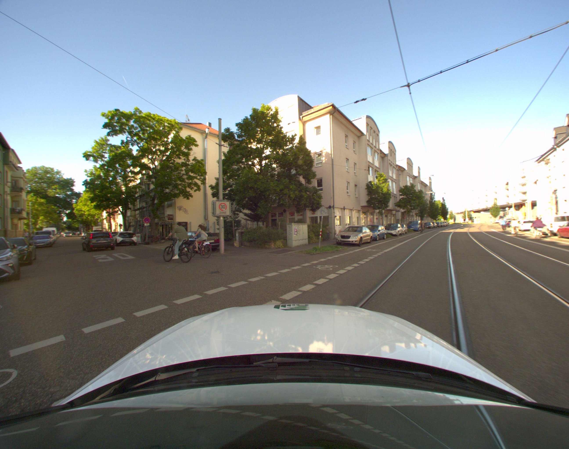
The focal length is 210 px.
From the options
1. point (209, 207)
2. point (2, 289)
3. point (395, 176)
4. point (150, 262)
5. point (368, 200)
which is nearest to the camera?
point (2, 289)

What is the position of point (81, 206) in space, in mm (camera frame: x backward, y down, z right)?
(-60930, -4715, -59176)

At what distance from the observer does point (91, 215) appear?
206ft

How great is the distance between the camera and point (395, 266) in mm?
7351

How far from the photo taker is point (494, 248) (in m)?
11.0

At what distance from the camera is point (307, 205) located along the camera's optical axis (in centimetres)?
1619

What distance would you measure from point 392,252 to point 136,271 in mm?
11400

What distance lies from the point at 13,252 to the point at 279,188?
11.5 metres

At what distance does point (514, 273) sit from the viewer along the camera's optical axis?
5952 millimetres

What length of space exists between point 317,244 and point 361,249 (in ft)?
12.6

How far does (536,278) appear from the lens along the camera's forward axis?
17.6 ft

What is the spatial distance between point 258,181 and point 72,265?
413 inches

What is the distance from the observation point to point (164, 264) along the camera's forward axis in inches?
372

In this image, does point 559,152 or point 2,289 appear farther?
point 559,152

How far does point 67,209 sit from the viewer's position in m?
79.7

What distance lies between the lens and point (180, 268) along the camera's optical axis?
8202 millimetres

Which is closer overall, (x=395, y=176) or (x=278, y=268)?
(x=278, y=268)

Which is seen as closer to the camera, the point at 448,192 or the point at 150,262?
the point at 150,262

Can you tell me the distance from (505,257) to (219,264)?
1153cm

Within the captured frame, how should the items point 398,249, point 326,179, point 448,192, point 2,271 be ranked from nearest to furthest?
point 2,271 < point 398,249 < point 326,179 < point 448,192

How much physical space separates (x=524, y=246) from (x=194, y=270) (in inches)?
657

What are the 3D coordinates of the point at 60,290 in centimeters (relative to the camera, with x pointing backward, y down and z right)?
(-565, 176, -605)

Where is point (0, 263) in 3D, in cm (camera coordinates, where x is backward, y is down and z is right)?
(-667, 124, -904)
